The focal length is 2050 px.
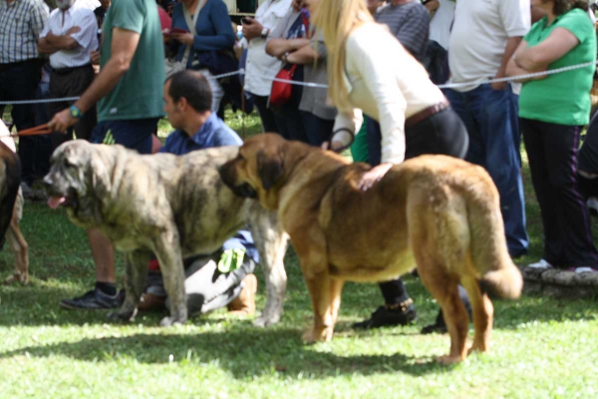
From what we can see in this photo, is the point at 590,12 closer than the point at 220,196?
No

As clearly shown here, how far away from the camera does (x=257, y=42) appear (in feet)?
64.1

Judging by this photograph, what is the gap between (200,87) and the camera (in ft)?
47.5

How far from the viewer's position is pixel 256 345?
12250 millimetres

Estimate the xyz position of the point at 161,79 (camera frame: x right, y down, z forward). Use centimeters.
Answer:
(-102, -89, 1526)

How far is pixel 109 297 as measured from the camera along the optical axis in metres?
15.0

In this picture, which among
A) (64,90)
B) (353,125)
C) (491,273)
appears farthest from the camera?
(64,90)

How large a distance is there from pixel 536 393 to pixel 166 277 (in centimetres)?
406

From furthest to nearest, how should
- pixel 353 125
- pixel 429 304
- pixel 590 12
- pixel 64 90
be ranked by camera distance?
pixel 64 90 > pixel 590 12 > pixel 429 304 > pixel 353 125

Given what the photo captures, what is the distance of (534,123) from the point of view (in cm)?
1521

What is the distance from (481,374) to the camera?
10621 millimetres

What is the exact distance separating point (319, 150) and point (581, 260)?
3.79 m

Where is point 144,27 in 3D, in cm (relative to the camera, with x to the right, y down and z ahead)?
(-113, -125, 1490)

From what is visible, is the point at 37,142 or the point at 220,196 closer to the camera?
the point at 220,196

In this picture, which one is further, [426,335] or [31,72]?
[31,72]

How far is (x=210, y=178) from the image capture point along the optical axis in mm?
13780

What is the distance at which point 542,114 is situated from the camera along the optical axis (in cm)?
1498

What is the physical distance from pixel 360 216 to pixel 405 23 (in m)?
4.53

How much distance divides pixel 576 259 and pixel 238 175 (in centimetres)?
392

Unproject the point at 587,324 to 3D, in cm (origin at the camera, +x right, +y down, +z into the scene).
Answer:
(185, 80, 1315)

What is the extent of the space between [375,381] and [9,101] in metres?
15.9

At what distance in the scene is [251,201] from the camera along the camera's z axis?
13.7 m

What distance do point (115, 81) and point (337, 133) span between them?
258 centimetres
